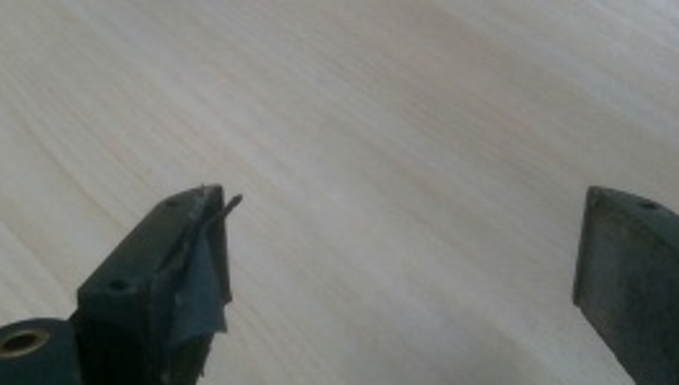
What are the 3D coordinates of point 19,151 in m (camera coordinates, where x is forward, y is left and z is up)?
(0.163, 0.092, 0.012)

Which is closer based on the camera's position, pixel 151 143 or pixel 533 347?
pixel 533 347

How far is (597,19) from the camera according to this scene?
17.9 cm

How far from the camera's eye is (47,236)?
0.150m

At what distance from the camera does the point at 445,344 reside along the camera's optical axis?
13.4cm

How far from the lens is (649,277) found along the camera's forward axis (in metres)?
0.080

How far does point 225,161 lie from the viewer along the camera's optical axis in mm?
159

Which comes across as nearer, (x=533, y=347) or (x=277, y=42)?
(x=533, y=347)

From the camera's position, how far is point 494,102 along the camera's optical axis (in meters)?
0.166

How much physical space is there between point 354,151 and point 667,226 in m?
0.092

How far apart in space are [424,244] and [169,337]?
3.41 inches

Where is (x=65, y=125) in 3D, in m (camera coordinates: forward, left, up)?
(0.167, 0.081, 0.020)

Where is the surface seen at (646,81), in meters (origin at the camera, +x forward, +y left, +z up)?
(0.167, -0.093, 0.034)

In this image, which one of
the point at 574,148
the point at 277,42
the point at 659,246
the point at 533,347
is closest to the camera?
the point at 659,246

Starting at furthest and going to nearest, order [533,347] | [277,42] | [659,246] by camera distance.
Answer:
[277,42] > [533,347] > [659,246]

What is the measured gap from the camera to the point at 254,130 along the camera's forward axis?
0.536 feet

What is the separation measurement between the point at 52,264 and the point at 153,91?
0.058 meters

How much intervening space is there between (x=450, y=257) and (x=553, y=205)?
32mm

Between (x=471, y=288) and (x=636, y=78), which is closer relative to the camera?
(x=471, y=288)

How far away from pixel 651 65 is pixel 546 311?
3.49 inches

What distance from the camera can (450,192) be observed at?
152mm

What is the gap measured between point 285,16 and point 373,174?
66 millimetres

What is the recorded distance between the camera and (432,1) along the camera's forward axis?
0.185m
